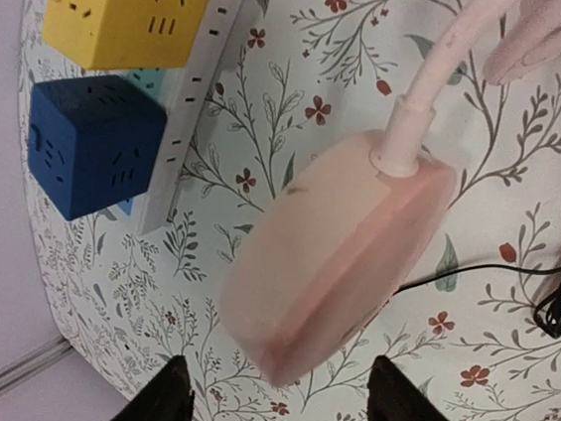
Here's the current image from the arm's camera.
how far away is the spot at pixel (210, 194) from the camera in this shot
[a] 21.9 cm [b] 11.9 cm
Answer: [a] 21.9 cm
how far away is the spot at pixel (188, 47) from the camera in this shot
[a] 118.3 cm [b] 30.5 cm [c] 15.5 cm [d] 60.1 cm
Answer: [c] 15.5 cm
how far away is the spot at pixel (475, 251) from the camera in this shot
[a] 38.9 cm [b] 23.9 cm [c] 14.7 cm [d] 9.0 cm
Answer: [c] 14.7 cm
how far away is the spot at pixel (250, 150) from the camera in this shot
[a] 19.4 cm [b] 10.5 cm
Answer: [a] 19.4 cm
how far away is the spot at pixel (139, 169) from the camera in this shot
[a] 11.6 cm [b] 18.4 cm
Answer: [b] 18.4 cm
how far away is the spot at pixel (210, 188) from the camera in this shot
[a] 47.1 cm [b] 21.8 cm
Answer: [b] 21.8 cm
